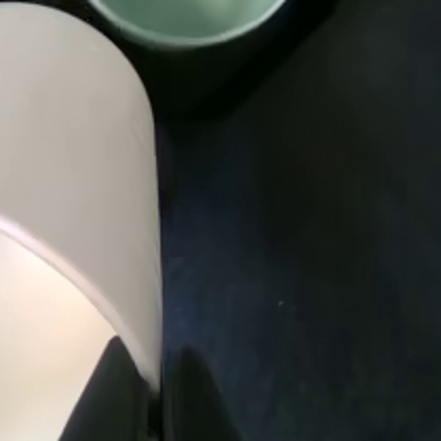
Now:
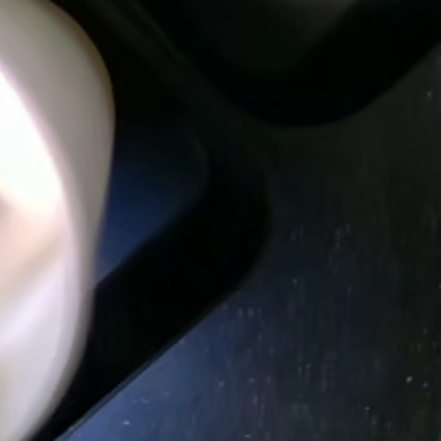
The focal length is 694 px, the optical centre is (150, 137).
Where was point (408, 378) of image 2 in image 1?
[274, 303]
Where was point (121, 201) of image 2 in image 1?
hidden
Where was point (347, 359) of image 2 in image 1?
[236, 292]
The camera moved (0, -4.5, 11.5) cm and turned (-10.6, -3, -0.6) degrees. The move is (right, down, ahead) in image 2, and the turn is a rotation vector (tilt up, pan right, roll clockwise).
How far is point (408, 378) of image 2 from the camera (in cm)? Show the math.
Same point in image 1: (274, 303)
Lens distortion: small
With the camera's turn undone = (274, 303) rotated by (10.6, 3, 0.6) degrees = (307, 174)
Shift in y = 174 - 378 = -204 px
Pixels from centre = 174 - 137 = 37 px
Depth = (focal length * move down - pixels from centre * move ahead) / shift = (694 * (-4.5) - 37 * 11.5) / (-204) = (-3123 - 425.5) / (-204) = -3548.5 / (-204) = 17.4 cm
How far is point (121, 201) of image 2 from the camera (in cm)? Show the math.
Same point in image 1: hidden, so can't triangulate
Estimated depth ~ 17.0 cm
